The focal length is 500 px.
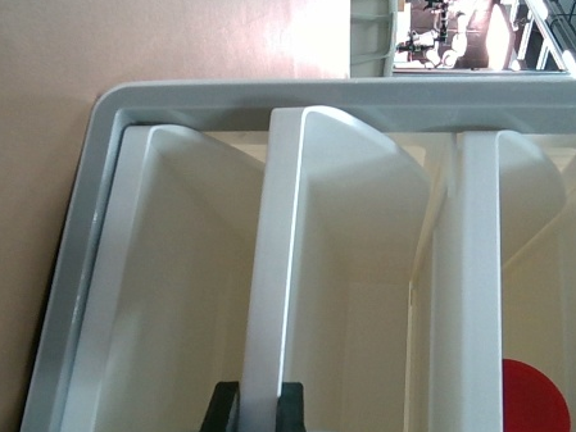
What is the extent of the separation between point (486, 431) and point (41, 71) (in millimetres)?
186

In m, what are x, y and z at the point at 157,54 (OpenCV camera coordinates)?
(-0.067, -0.082, 0.255)

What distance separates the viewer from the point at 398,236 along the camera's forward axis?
0.27 metres

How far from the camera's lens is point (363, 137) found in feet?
0.62

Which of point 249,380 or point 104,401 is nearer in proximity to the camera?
point 249,380

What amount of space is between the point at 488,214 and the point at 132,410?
15.3 cm

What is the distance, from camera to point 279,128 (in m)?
0.18

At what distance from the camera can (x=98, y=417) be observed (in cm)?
17.1

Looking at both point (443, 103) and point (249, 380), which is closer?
point (249, 380)

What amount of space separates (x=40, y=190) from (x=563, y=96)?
0.614ft

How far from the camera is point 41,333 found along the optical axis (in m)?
0.17

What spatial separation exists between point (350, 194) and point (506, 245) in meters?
0.10

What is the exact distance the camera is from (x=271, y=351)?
15.3 cm

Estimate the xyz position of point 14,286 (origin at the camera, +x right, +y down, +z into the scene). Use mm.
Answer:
(-91, 24, 165)

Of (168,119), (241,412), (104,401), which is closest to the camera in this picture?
(241,412)

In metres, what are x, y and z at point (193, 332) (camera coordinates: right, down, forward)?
(-0.048, 0.059, 0.251)

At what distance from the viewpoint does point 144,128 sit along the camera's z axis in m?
0.20

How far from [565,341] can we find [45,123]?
24.6 centimetres

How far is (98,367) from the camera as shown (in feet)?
0.57

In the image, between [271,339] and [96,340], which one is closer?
[271,339]

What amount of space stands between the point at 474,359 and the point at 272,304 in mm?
65

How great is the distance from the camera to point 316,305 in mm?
238

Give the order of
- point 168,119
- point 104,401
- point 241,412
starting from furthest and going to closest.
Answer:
point 168,119 → point 104,401 → point 241,412
